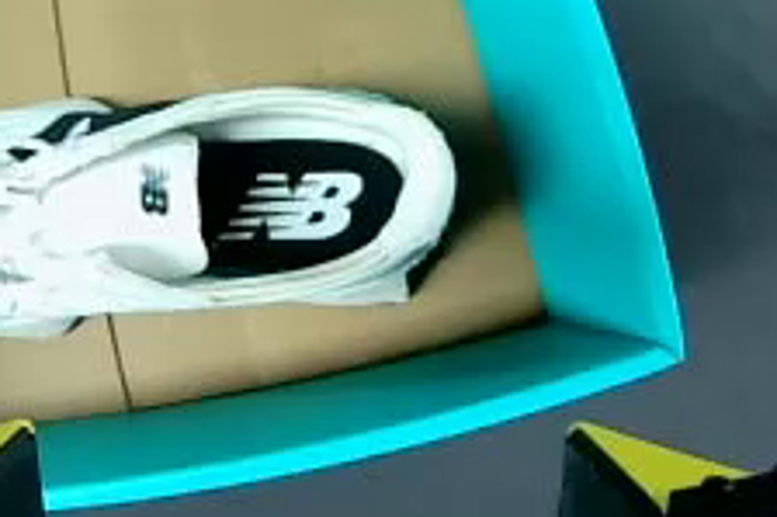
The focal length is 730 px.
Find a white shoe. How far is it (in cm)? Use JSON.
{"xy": [22, 220], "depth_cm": 27.1}
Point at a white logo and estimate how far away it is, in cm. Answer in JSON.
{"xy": [306, 209], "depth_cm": 30.6}
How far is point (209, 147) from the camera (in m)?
0.302
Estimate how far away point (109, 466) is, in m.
0.233
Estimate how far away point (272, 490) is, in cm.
34.1
